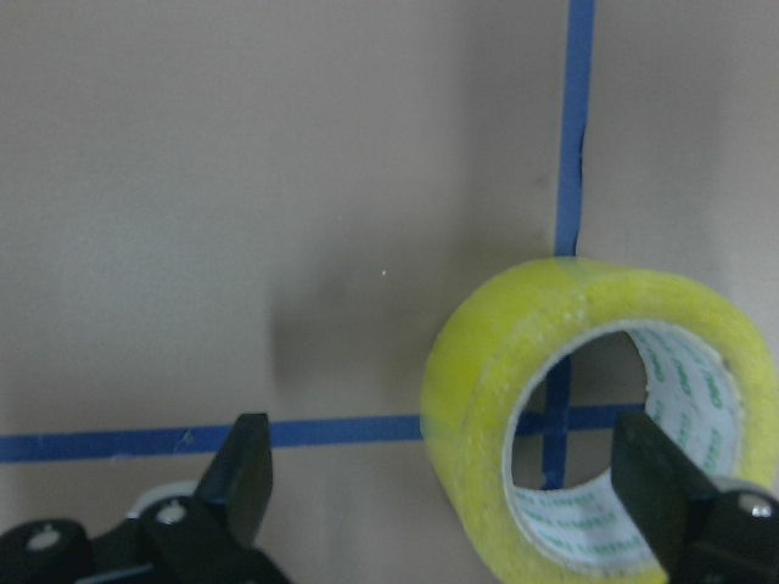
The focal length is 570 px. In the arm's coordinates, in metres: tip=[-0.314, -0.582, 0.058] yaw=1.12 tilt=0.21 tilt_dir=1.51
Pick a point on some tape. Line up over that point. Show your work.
Tape: pixel (488, 364)
Spot straight below the gripper: (406, 377)
Offset right in the picture ~ 0.015 m
Offset up in the picture ~ 0.016 m
Picture right, in the arm's axes = (cos(yaw), sin(yaw)) = (cos(1.12), sin(1.12)) = (0.436, 0.900)
Picture up, in the arm's axes = (-sin(yaw), cos(yaw)) = (-0.900, 0.436)
Move = offset right * picture right + offset up * picture up = 0.015 * (0.436, 0.900) + 0.016 * (-0.900, 0.436) = (-0.008, 0.020) m
Goal = tip + move = (-0.314, -0.582) + (-0.008, 0.020) = (-0.322, -0.562) m
Length of the move = sqrt((-0.008)**2 + 0.020**2) = 0.022 m
Lined up already (within 0.02 m)? 0.022 >= 0.02, so no
